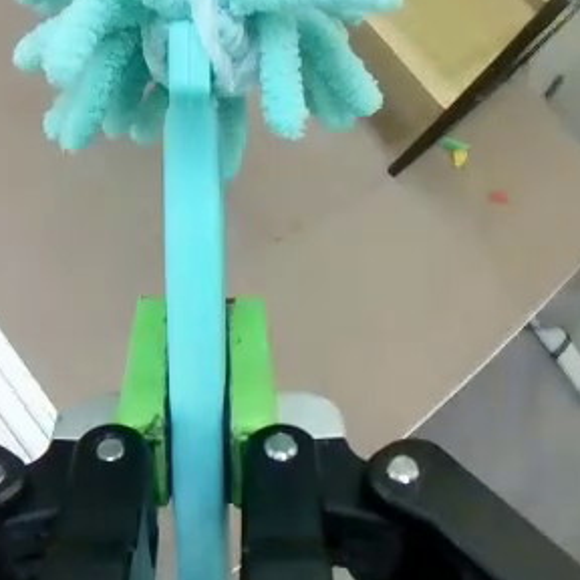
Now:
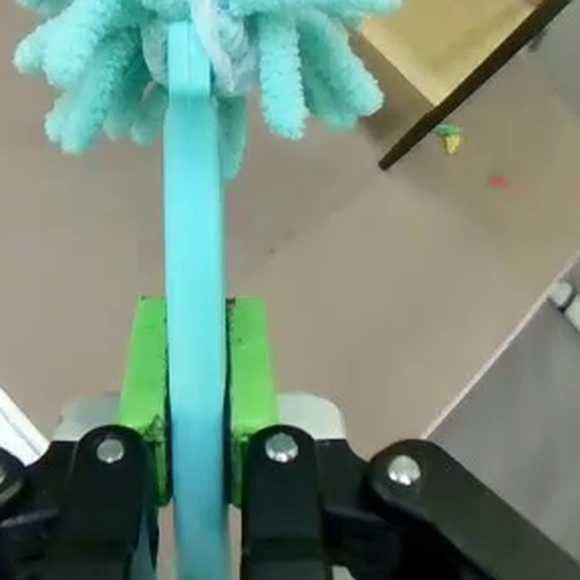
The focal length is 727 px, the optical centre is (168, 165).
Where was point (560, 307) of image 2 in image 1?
[553, 353]
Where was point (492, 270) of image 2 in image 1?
[485, 279]
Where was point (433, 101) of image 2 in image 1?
[442, 104]
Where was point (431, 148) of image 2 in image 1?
[438, 159]
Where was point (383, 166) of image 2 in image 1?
[391, 172]
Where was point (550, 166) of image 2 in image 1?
[549, 187]
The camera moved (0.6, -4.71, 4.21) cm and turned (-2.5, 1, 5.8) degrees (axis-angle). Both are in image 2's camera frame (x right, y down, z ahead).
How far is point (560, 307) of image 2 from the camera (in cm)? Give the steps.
In image 1: (553, 353)
Lens distortion: too large to triangulate
Depth by eye ≈ 142.8 cm
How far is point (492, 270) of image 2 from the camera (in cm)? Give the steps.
In image 1: (485, 279)
Lens distortion: too large to triangulate
Depth by eye ≈ 63.1 cm
